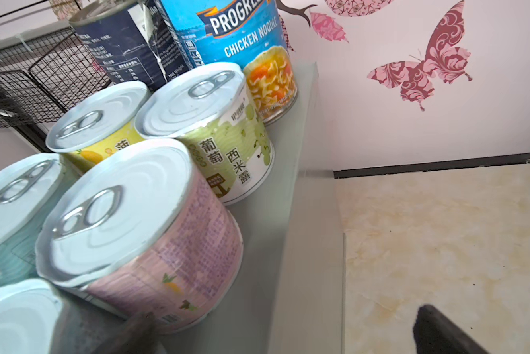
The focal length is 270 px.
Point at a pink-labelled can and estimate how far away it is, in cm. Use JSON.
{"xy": [140, 239], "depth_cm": 10.3}
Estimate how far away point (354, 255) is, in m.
0.50
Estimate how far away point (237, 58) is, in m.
0.19
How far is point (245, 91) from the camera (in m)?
0.16
